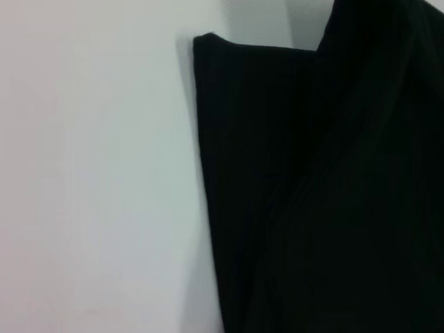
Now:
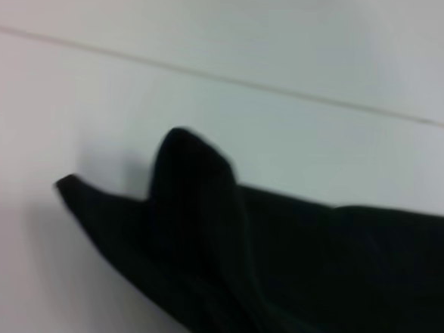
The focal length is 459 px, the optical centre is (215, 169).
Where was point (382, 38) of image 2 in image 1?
out of view
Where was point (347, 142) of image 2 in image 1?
out of view
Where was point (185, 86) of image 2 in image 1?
out of view
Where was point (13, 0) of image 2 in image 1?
out of view
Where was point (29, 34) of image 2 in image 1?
out of view
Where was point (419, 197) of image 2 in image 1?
out of view
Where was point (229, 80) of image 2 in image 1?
out of view
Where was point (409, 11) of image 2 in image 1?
out of view
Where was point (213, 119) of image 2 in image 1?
out of view
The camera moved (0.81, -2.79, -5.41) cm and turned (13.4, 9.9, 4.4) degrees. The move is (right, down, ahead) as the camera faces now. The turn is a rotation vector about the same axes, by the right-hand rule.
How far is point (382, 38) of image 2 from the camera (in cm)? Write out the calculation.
Same point in image 1: out of view, so can't triangulate
Estimated depth ≈ 65.4 cm
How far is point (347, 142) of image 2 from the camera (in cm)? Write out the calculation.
Same point in image 1: out of view, so can't triangulate
Estimated depth ≈ 46.5 cm
